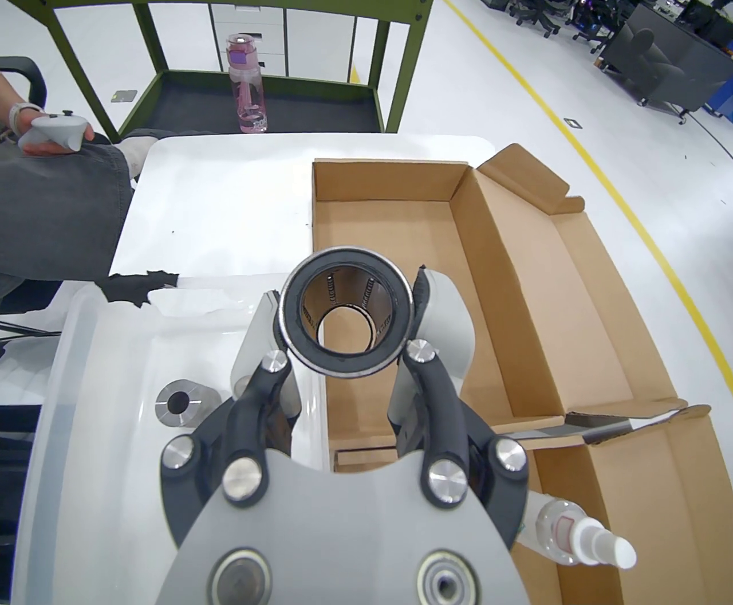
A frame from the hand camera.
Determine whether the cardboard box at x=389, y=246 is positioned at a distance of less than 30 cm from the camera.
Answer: no
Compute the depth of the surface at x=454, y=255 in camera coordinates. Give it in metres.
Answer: 0.371 m
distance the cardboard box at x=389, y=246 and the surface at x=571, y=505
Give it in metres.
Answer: 0.304 m
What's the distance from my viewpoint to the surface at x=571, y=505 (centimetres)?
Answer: 16.6 cm
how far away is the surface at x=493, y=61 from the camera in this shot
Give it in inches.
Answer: 85.4 in
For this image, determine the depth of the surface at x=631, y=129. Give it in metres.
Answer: 1.977 m
